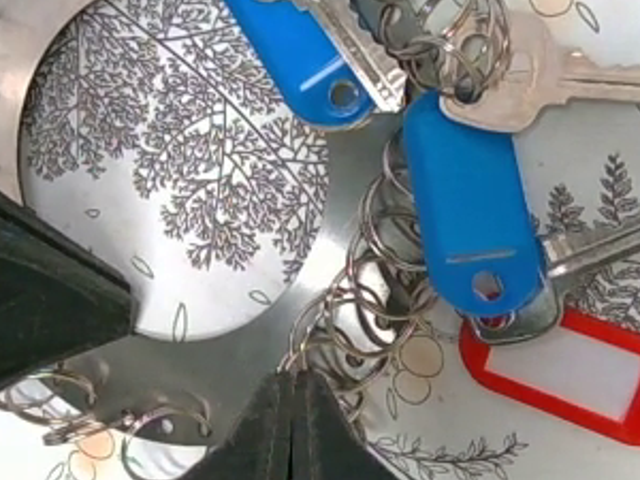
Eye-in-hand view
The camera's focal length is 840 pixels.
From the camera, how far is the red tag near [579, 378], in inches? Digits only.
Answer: 6.9
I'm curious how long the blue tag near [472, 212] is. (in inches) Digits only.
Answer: 1.6
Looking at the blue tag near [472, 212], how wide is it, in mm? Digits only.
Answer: 21
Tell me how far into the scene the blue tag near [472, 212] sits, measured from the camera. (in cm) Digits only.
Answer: 16.2
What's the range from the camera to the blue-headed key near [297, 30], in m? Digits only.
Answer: 0.171
